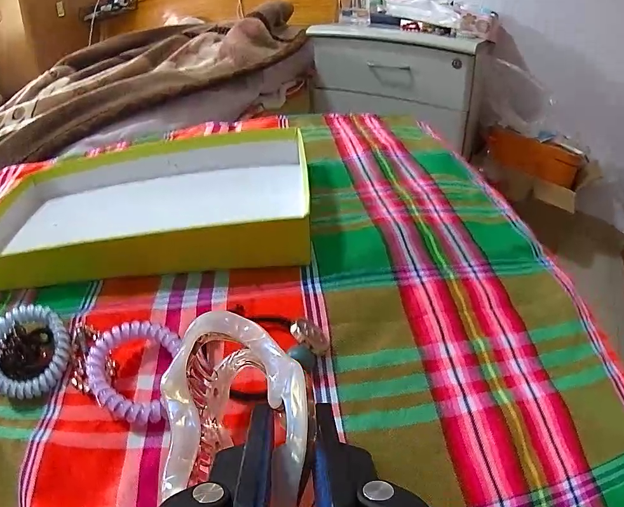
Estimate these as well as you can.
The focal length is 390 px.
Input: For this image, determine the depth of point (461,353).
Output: I'd estimate 0.178 m.
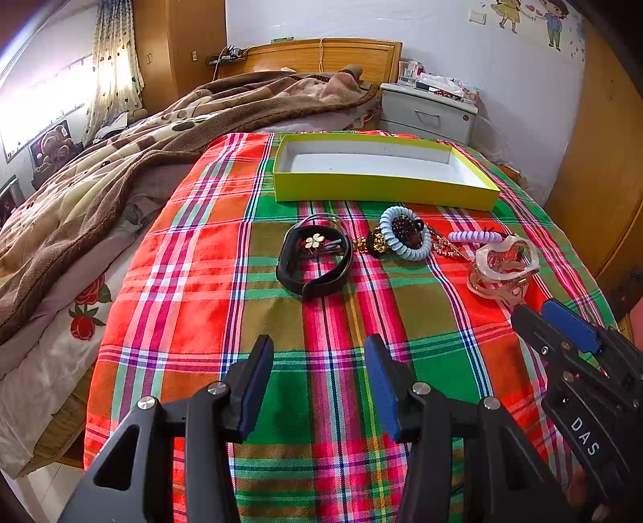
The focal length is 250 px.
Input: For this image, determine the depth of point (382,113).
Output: I'd estimate 0.846 m.
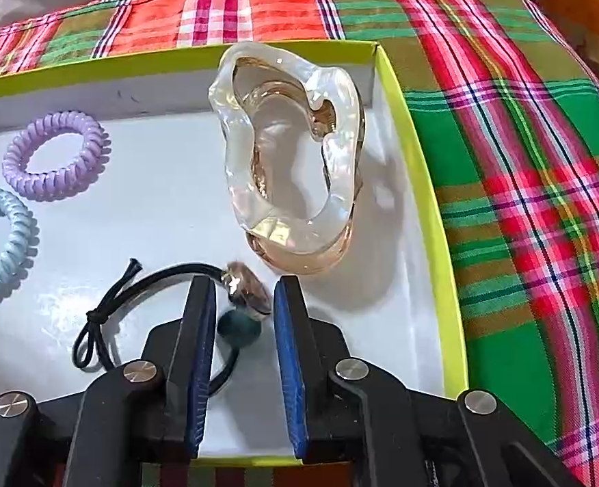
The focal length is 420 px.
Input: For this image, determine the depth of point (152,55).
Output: I'd estimate 0.160 m.
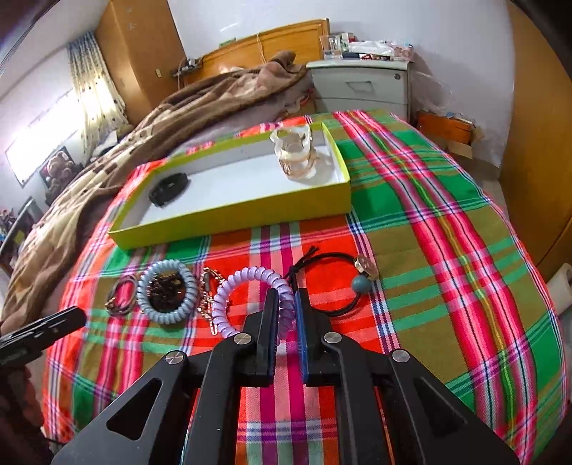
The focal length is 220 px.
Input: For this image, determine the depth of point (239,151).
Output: I'd estimate 0.292 m.
